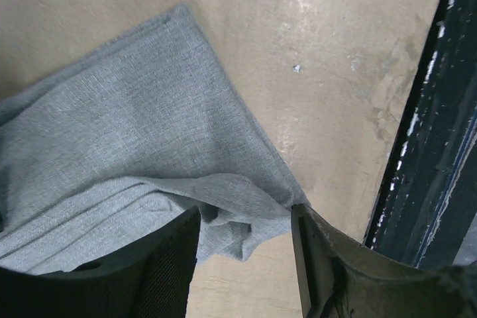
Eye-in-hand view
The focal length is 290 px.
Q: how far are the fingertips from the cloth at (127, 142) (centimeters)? Distance is 9.5 centimetres.
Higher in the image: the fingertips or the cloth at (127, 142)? The cloth at (127, 142) is higher in the image.
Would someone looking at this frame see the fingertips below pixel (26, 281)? No.
